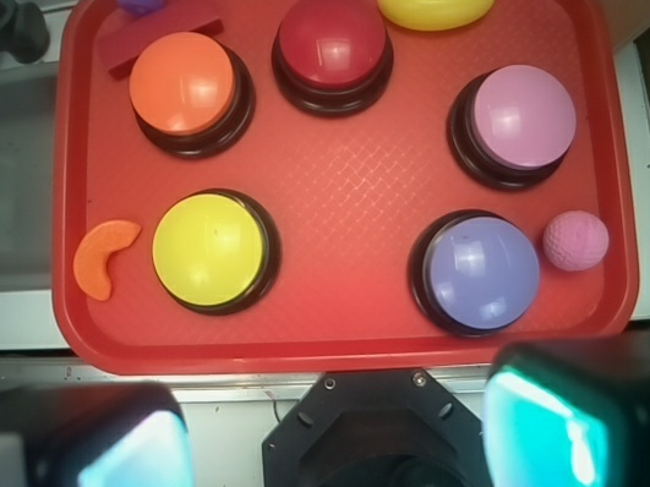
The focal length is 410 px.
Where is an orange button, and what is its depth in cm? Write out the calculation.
Location: (181, 85)
Endpoints: (130, 83), (234, 83)
Size in the image = 234 - 130 = 104 px
Real size ≈ 6.9 cm
Depth = focal length · real size / size in the image = 410 · 6.9 / 104 = 27.2 cm
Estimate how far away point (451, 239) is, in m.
0.25
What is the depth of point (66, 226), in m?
0.27
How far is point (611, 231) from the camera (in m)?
0.28
